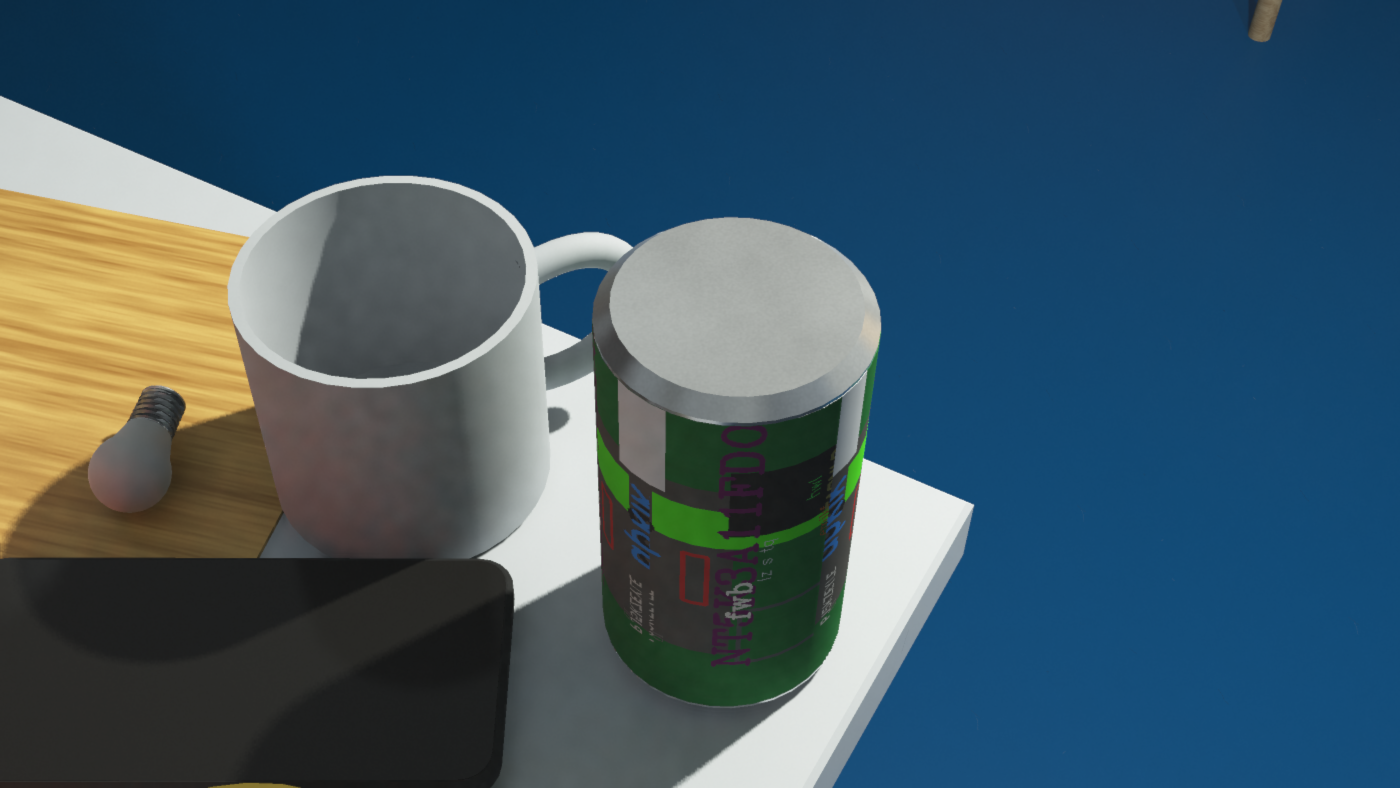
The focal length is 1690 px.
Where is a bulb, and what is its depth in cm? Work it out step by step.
Location: (138, 454)
Edge pixels: (118, 431), (171, 472)
Size in the image = √((171 − 118)² + (472 − 431)²) = 67 px
True size ≈ 1.9 cm
Distance from the camera = focal length × true size ÷ size in the image = 1690 × 1.9 ÷ 67 = 47.9 cm
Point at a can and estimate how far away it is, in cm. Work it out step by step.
Location: (729, 454)
Edge pixels: (597, 462), (862, 462)
Size in the image = 862 − 597 = 265 px
True size ≈ 6.3 cm
Distance from the camera = focal length × true size ÷ size in the image = 1690 × 6.3 ÷ 265 = 40.2 cm
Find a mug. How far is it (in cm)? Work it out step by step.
Location: (396, 315)
Edge pixels: (333, 557), (457, 184)
Size in the image = √((457 − 333)² + (557 − 184)²) = 393 px
True size ≈ 11.1 cm
Distance from the camera = focal length × true size ÷ size in the image = 1690 × 11.1 ÷ 393 = 47.7 cm
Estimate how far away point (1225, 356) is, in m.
1.752
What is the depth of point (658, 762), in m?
0.442
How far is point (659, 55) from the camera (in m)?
2.082
